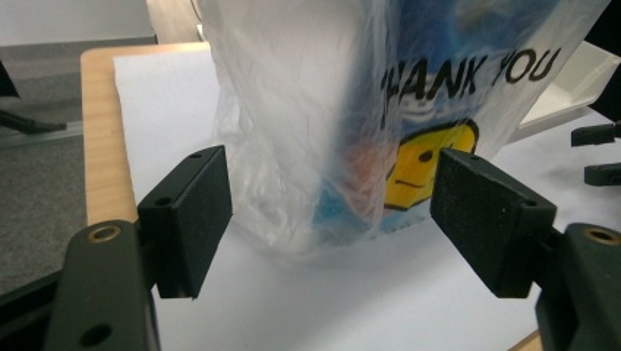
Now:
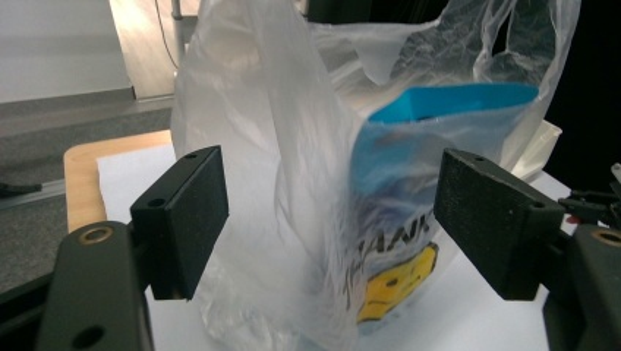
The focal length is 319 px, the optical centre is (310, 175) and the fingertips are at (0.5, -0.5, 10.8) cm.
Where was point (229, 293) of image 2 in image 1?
[242, 177]
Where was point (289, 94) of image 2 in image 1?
out of view
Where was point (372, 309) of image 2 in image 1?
[399, 192]
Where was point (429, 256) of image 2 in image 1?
[468, 140]
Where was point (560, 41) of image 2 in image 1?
out of view
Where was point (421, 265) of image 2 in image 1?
[459, 144]
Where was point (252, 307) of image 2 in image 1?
[267, 185]
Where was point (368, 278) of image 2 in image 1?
[400, 140]
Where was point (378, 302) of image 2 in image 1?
[407, 183]
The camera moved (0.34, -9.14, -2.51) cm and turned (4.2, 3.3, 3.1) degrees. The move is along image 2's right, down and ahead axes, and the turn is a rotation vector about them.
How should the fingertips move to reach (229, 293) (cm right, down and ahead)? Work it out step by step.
Same point in image 1: (242, 177)
Lens distortion: small
With the camera's turn undone = (242, 177) rotated by (-4.2, -3.3, -3.1) degrees = (223, 205)
Parallax in y = 205 − 293 = -88 px
Pixels from centre = 205 − 175 = 30 px
Depth = (focal length × move down − pixels from centre × move ahead) ÷ parallax = (319 × (-9.14) − 30 × (-2.51)) ÷ (-88) = (-2915.66 − (-75.3)) ÷ (-88) = -2840.36 ÷ (-88) = 32.3 cm
Right of the camera = (x − centre x) × depth ÷ focal length = (229 − 310) × 32.3 ÷ 319 = -8.2 cm
Down from the camera = (y − centre y) × depth ÷ focal length = (293 − 175) × 32.3 ÷ 319 = 11.9 cm
Offset = (right, down, depth) − fingertips = (-8.2, 11.9, 32.3) − (0.5, -0.5, 10.8) = (-8.7, 12.4, 21.5) cm
Would the fingertips close on that exact spot? no
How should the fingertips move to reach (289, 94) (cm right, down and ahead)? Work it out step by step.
Same point in image 1: out of view, so can't triangulate
Depth ≈ 12.4 cm
Right of the camera = (x − centre x) × depth ÷ focal length = (289 − 310) × 12.4 ÷ 319 = -0.8 cm
Down from the camera = (y − centre y) × depth ÷ focal length = (94 − 175) × 12.4 ÷ 319 = -3.1 cm
Offset = (right, down, depth) − fingertips = (-0.8, -3.1, 12.4) − (0.5, -0.5, 10.8) = (-1.3, -2.6, 1.6) cm
Would the fingertips close on that exact spot? no
